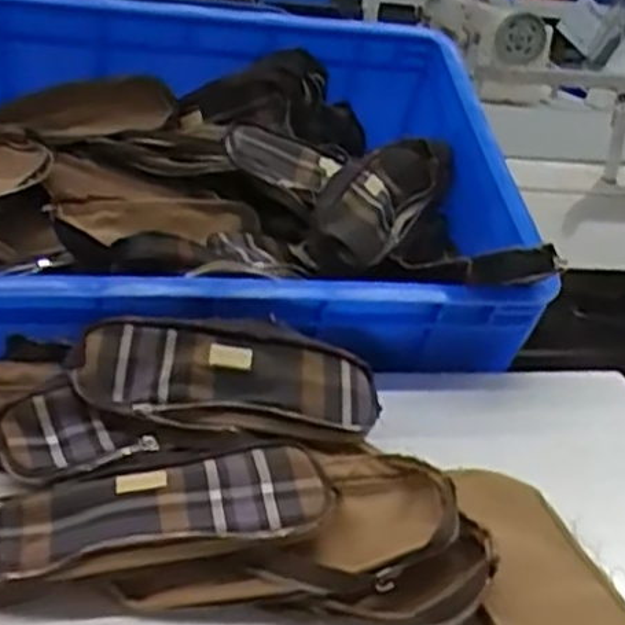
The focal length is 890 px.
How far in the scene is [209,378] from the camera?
1.728 feet

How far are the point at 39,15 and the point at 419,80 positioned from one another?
36.9cm

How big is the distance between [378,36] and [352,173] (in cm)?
17.3

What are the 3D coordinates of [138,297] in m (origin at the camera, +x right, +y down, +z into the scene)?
(-0.116, -0.010, 0.597)

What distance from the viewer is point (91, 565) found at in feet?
1.398

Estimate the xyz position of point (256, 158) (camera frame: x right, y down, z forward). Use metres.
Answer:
(-0.048, -0.131, 0.756)

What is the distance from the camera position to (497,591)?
444 millimetres

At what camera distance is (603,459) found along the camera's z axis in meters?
0.601

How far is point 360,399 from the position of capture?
0.547m

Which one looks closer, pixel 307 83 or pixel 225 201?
pixel 225 201

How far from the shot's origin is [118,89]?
81.8cm

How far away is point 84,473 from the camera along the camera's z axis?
0.478 metres

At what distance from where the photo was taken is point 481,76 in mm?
1464

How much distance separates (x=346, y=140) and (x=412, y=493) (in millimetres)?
495

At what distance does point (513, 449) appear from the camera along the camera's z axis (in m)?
0.603

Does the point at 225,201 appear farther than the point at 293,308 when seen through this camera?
Yes

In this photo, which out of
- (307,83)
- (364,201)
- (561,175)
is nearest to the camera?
(364,201)

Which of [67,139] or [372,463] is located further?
[67,139]

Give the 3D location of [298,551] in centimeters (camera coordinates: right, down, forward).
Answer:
(-0.7, 11.8, 44.5)

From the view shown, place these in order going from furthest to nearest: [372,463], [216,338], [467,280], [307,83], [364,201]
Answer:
[307,83], [364,201], [467,280], [216,338], [372,463]

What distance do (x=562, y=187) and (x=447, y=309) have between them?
51.5cm

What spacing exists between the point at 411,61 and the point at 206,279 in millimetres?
382

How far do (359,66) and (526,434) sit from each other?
1.346 feet
